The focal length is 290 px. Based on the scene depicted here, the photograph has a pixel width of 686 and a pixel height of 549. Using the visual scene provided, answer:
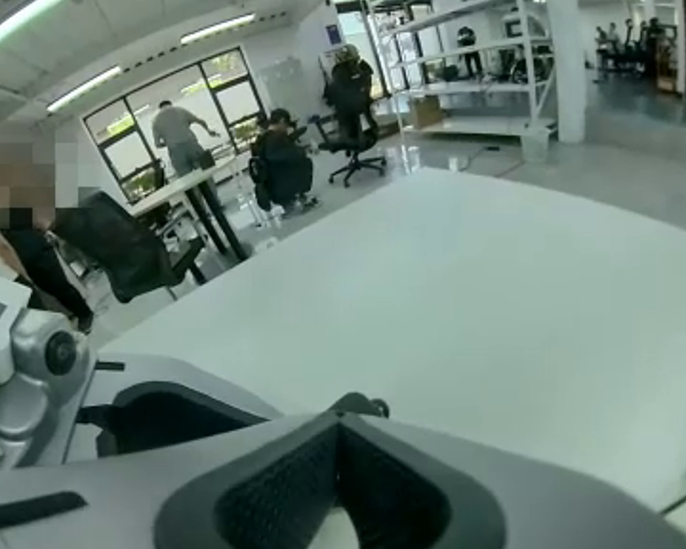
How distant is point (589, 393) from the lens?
12.2 centimetres

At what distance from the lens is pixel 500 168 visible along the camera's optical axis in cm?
216.7

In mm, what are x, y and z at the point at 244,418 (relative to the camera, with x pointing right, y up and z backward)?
(-46, -68, -123)

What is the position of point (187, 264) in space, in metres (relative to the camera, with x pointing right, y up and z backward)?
(-0.838, 0.058, -1.441)

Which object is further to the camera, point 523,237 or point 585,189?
point 585,189

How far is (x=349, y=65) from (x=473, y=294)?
2683mm

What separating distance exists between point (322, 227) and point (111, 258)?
1.405 meters

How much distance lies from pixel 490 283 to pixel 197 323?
30.7 cm

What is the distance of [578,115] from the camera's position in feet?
6.578

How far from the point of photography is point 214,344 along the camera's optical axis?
27.2 cm

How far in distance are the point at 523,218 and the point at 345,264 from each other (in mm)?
191

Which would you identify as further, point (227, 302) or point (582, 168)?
point (582, 168)

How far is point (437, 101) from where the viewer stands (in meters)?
3.126

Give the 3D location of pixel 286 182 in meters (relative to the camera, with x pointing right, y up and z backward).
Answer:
(-0.510, 0.841, -2.519)

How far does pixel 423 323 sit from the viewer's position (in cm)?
21.0

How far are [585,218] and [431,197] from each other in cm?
18.6

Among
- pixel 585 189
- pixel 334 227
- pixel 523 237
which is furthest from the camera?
pixel 585 189

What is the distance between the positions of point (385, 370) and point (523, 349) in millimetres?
91

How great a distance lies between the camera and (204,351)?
26.6 cm

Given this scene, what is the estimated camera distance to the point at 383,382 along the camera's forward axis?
18.2 cm

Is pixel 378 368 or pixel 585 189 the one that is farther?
pixel 585 189

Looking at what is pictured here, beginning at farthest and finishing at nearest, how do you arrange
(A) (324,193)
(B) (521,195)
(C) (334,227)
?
(A) (324,193)
(C) (334,227)
(B) (521,195)

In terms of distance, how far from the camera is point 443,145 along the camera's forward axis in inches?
118.32
